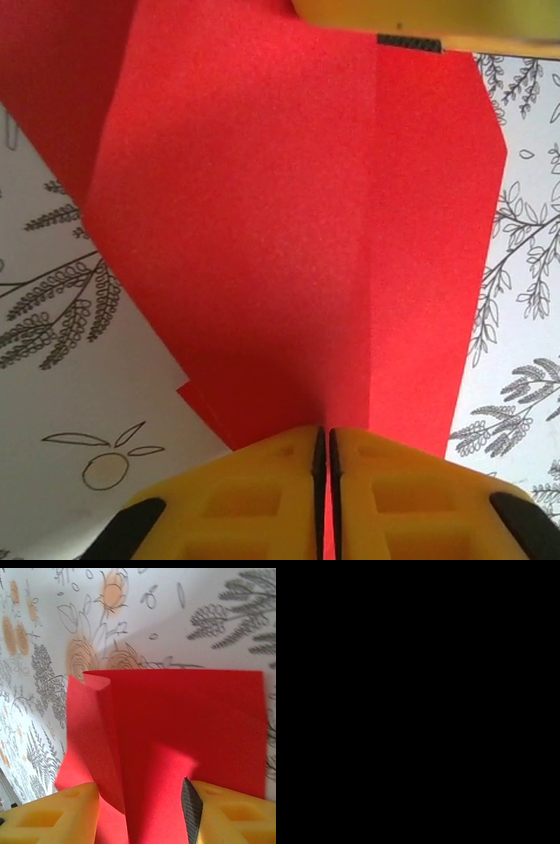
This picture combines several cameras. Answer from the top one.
[request] What distance separates pixel column 1, row 430 from the camera?
[reply] 8.8 centimetres
[request] Compute the depth of the creased paper at pixel column 293, row 234 in camera coordinates.
[reply] 9.6 centimetres
[request] distance from camera to pixel column 374, row 154?
[reply] 10.2 centimetres
[request] I need to know: is pixel column 547, row 135 nearer the camera than pixel column 46, row 524 is? Yes or no?
[reply] no
[request] I want to know how far pixel column 150, row 207 is from the camera.
[reply] 8.8 centimetres
[request] Compare pixel column 292, row 448 with pixel column 531, row 226: which one is closer to the camera?
[reply] pixel column 292, row 448
